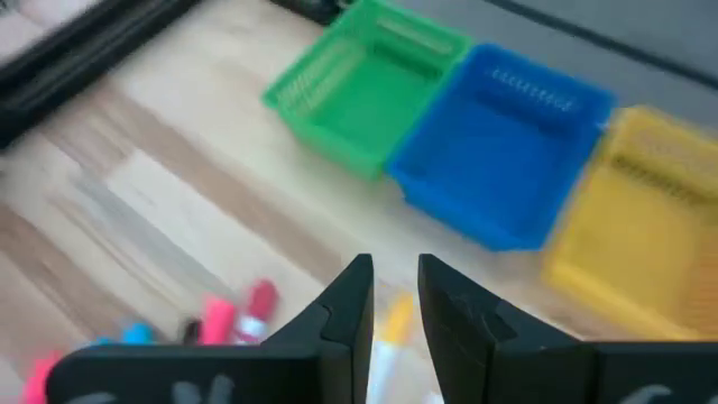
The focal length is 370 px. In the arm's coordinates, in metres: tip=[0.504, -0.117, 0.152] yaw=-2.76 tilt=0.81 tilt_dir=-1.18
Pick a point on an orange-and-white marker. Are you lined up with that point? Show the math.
Orange-and-white marker: pixel (395, 331)
Where the gripper would land if lowered vertically: (379, 331)
Gap right in the picture ≈ 0.011 m
Gap up in the picture ≈ 0.000 m
Picture right, in the arm's axes = (cos(yaw), sin(yaw)) = (cos(-2.76), sin(-2.76)) = (-0.928, -0.372)
Picture up, in the arm's axes = (-sin(yaw), cos(yaw)) = (0.372, -0.928)
Move = gap right · picture right + gap up · picture up = 0.011 · (-0.928, -0.372) + 0.000 · (0.372, -0.928) = (-0.010, -0.004) m
New position = tip + move = (0.504, -0.117) + (-0.010, -0.004) = (0.494, -0.121) m
Distance to move = √((-0.010)² + (-0.004)²) = 0.011 m
Lined up (within 0.02 m)? 0.011 < 0.02, so yes
